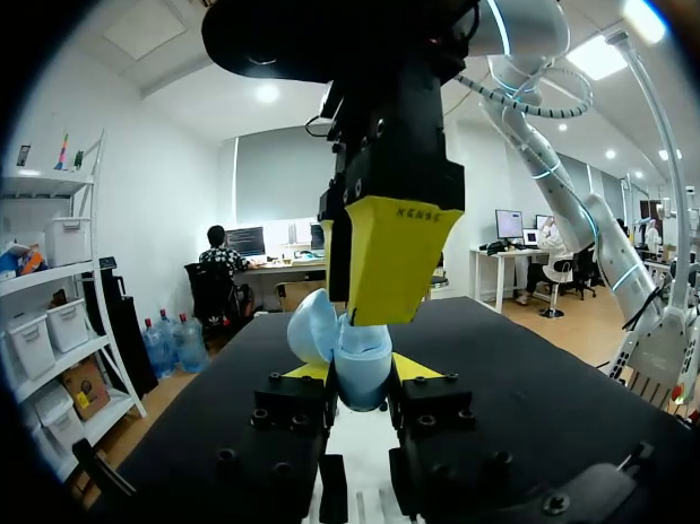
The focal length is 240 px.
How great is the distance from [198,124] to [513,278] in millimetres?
4502

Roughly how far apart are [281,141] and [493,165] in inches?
113.04

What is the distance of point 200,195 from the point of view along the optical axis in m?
2.447

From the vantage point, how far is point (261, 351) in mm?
449

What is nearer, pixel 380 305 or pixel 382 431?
pixel 380 305

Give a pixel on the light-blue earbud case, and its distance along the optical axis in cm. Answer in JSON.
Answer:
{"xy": [361, 380], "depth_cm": 9.2}

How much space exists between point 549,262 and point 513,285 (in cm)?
88.7

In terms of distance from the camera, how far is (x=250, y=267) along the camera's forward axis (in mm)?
2236

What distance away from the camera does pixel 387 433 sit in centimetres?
21.2

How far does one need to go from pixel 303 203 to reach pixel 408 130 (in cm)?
290.9

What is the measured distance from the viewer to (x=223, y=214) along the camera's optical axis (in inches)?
111.32

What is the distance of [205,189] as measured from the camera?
2543 millimetres

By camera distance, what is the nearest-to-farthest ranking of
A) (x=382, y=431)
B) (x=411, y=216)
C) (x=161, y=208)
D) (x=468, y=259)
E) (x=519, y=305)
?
1. (x=411, y=216)
2. (x=382, y=431)
3. (x=161, y=208)
4. (x=519, y=305)
5. (x=468, y=259)

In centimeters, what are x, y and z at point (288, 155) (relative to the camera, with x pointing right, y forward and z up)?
(-79.7, 278.6, 137.3)

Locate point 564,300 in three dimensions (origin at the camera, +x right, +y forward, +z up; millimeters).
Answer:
(2685, 2050, -482)

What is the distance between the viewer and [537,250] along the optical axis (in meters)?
2.077

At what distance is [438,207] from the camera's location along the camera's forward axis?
0.063m

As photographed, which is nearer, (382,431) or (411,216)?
(411,216)
